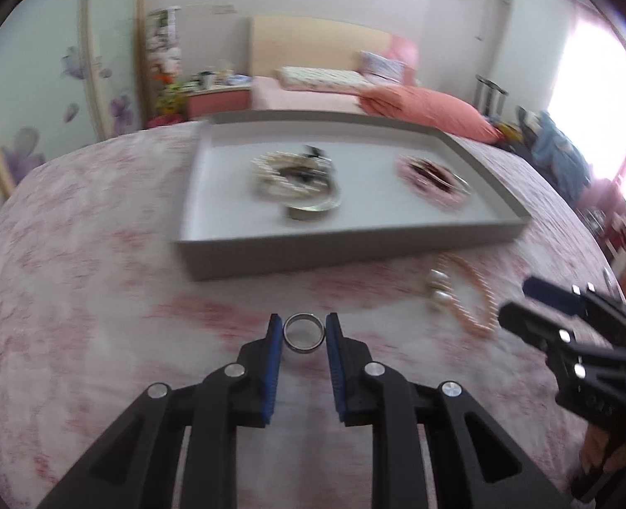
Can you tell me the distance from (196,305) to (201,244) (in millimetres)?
38

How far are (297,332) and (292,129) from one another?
9.50 inches

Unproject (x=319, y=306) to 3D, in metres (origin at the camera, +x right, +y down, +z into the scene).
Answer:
(0.004, 0.030, 0.146)

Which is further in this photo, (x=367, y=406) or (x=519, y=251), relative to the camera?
(x=519, y=251)

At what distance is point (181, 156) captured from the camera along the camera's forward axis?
0.791 ft

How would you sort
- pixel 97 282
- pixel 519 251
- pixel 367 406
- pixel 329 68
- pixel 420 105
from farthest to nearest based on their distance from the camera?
1. pixel 329 68
2. pixel 420 105
3. pixel 519 251
4. pixel 97 282
5. pixel 367 406

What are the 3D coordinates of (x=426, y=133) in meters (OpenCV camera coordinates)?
(0.172, -0.181, 0.326)

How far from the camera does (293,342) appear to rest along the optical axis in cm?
12.8

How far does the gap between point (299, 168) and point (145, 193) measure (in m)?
0.145

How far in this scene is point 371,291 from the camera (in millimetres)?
157

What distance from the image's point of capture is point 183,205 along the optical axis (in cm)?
14.6

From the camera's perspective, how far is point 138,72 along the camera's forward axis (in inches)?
48.33

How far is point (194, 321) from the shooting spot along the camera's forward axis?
0.128 metres

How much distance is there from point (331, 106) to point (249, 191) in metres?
1.353

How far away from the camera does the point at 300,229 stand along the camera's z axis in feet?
0.599

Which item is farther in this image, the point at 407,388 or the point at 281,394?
the point at 281,394

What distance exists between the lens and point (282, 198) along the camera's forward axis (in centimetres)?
20.1

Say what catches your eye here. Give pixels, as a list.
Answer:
- metal ring (304, 332)
